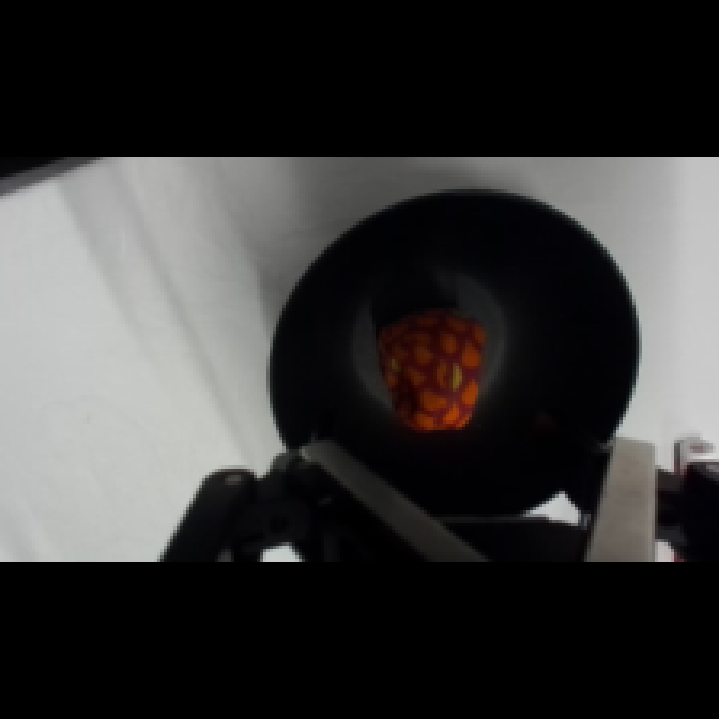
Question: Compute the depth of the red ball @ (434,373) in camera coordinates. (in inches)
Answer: 6.9 in

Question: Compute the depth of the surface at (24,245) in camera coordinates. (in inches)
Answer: 8.5 in

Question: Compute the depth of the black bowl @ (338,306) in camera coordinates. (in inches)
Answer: 8.6 in

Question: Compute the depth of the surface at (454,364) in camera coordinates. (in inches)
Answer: 7.0 in

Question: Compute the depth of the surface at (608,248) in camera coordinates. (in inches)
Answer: 8.8 in

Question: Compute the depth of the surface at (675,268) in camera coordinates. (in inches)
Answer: 8.9 in

